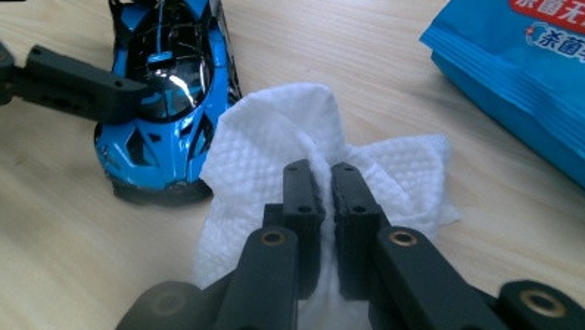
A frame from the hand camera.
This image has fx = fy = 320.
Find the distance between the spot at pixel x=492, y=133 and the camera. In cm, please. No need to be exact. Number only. 15
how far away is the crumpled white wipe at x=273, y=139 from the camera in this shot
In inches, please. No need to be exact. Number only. 4
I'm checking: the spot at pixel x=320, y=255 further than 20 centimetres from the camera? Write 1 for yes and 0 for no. 0
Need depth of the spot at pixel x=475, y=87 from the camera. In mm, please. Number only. 149
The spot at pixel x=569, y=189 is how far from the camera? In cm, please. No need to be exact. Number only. 13
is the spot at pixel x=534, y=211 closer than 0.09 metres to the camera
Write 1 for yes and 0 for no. 0
